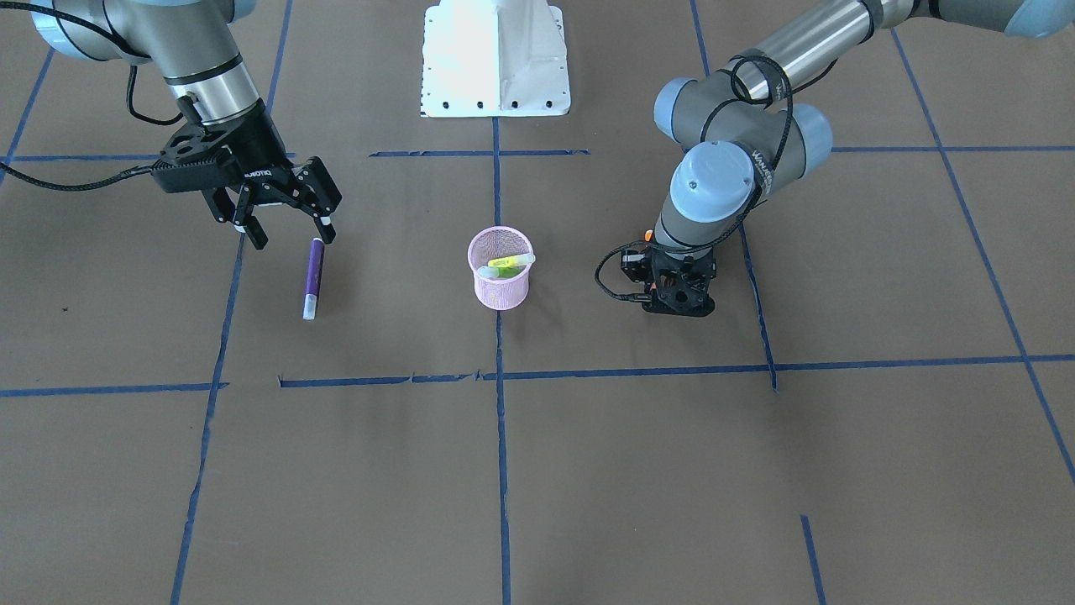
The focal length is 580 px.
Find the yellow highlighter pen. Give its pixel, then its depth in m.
(505, 261), 0.842 m
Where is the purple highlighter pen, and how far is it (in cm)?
(315, 267), 88.1 cm
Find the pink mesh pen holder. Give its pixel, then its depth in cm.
(490, 244), 85.7 cm
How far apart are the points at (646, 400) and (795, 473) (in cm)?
22.4
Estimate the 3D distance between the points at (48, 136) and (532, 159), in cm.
80.7
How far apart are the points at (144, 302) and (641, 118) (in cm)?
85.5
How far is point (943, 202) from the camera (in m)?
0.99
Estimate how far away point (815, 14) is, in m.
0.73
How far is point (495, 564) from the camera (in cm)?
72.9
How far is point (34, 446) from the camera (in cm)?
77.0
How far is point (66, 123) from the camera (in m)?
0.98
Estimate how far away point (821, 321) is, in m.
0.89
